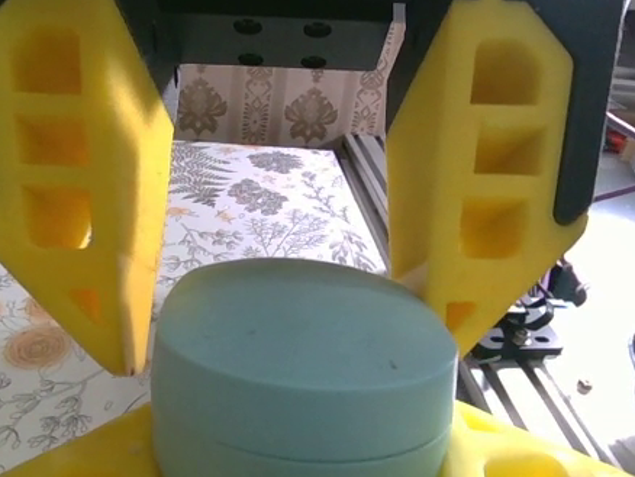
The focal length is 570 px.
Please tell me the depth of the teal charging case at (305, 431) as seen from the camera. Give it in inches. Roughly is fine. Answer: Somewhere near 2 in.
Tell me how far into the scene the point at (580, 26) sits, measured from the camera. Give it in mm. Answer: Around 87 mm.
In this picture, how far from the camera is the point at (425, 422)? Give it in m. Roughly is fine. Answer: Depth: 0.06 m.
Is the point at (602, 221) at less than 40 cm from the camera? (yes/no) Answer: No.
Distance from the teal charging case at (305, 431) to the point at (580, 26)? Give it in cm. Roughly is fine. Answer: I'd say 7 cm.
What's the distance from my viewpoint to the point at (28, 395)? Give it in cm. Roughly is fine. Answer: 31 cm, roughly.
